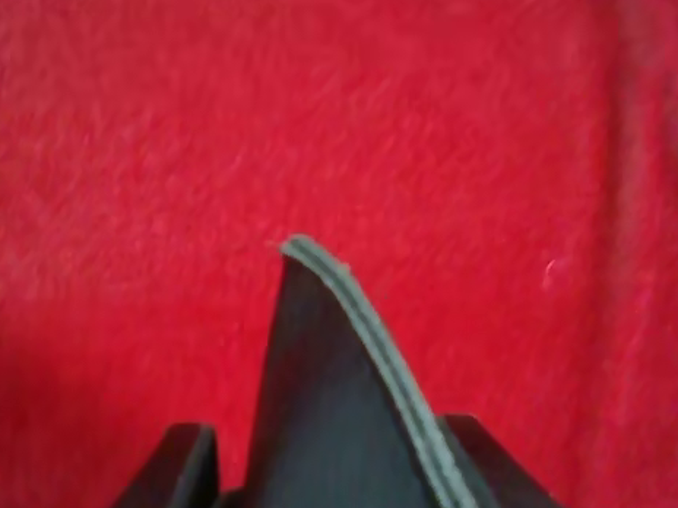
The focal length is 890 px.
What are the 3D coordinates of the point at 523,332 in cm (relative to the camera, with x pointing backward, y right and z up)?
(-30.3, 6.2, -2.6)

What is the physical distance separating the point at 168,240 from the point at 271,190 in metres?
0.035

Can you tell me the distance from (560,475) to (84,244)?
0.179 m

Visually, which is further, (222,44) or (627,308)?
(627,308)

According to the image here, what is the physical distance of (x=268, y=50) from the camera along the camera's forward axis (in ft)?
0.870

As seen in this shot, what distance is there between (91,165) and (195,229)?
0.034 m

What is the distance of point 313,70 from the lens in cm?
27.1

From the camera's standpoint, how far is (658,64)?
0.323 meters

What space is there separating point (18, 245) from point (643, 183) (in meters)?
0.212

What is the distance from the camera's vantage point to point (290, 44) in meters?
0.268

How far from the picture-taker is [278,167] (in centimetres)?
26.7

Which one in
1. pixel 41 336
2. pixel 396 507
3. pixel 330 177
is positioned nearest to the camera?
pixel 396 507

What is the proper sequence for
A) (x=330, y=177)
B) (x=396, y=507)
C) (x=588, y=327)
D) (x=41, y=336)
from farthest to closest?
(x=588, y=327)
(x=330, y=177)
(x=41, y=336)
(x=396, y=507)

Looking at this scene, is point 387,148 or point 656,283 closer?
point 387,148

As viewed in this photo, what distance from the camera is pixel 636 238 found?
32.1 cm

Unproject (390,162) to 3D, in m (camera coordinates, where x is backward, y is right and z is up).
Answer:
(-0.282, 0.016, 0.029)

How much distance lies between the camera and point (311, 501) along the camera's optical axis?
94mm

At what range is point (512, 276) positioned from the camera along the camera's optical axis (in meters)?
0.301

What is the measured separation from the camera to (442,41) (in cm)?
28.9

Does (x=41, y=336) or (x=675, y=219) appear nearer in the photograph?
(x=41, y=336)

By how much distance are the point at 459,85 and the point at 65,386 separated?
6.06 inches

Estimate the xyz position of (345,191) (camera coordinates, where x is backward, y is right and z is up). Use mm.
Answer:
(-276, 2, 19)

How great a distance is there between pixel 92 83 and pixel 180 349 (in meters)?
0.079
